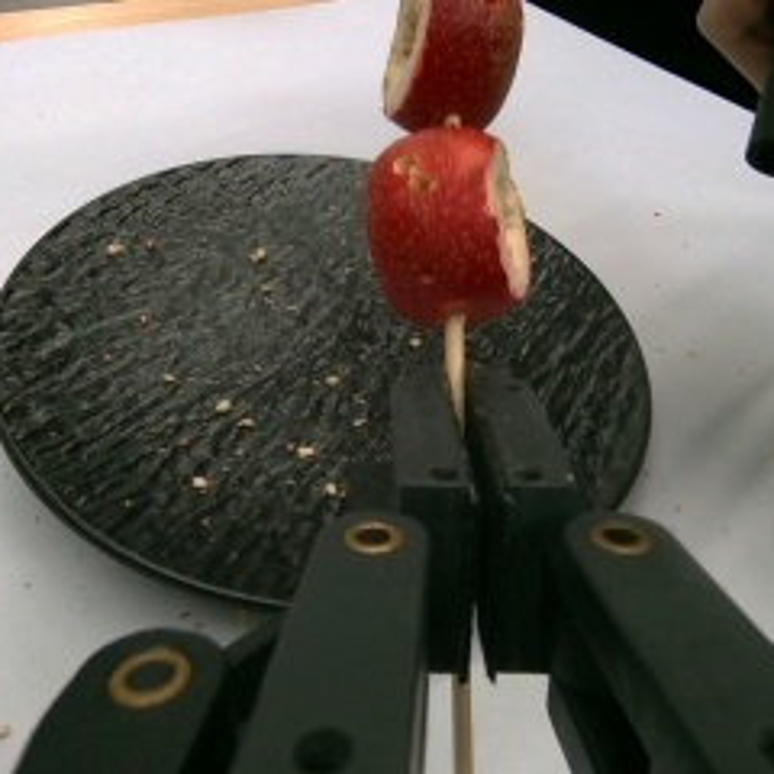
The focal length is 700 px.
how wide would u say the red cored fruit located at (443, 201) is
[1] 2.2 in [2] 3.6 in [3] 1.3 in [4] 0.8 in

4

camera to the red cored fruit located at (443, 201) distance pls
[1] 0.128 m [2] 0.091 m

2

